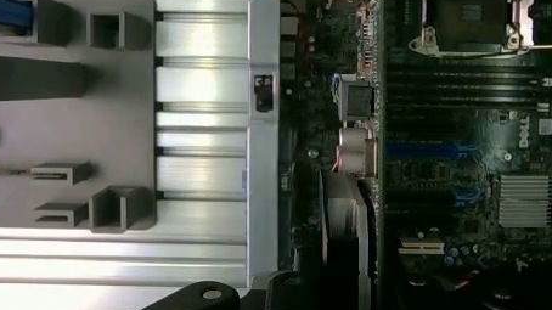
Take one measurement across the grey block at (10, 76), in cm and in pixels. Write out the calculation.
Physical size ~ 2.7 cm
Endpoints: (10, 57), (10, 100)
Size in pixels = 100 - 57 = 43 px
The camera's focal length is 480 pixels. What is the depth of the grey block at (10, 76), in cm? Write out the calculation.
Distance = focal length * physical size / size in pixels = 480 * 2.7 / 43 = 30.1 cm
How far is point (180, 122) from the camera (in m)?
0.423
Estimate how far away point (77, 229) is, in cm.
40.9
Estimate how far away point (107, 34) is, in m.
0.392
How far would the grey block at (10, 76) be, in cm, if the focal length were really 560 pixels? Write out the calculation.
Distance = focal length * physical size / size in pixels = 560 * 2.7 / 43 = 35.2 cm
